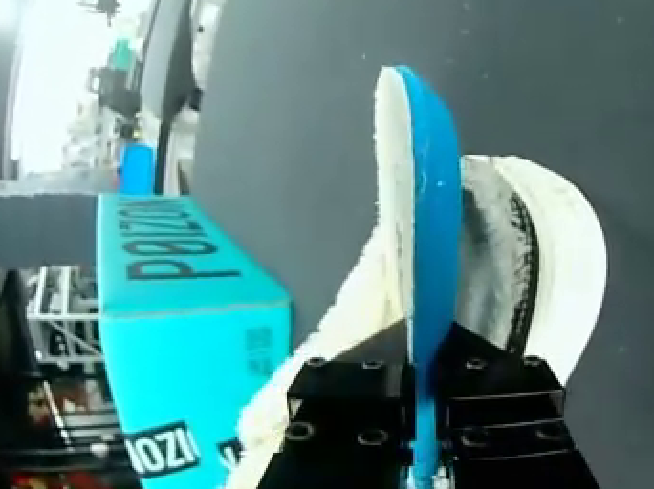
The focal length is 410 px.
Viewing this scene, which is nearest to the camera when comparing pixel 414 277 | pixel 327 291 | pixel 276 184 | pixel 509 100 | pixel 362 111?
pixel 414 277

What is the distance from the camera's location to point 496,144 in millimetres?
161

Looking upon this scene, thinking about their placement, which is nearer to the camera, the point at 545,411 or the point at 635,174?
the point at 545,411

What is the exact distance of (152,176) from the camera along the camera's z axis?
1.262 m

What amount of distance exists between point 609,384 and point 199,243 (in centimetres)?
38.8

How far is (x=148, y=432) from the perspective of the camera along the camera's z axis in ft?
0.925

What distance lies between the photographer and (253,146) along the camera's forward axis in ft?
1.298

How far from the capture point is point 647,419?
0.353 ft

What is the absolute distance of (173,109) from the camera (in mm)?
1130

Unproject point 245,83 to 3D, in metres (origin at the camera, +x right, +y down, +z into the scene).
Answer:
(-0.098, -0.176, 0.425)

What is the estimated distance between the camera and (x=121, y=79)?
3955mm

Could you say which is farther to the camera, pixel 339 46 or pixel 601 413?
pixel 339 46

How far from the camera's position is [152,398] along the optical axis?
278mm

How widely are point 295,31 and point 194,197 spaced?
1.193 feet

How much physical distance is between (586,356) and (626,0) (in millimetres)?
143

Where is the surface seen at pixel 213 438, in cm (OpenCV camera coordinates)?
(-10.7, 17.0, 31.7)

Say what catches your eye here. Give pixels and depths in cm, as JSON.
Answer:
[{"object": "blue insole", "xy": [421, 209], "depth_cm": 9.6}]
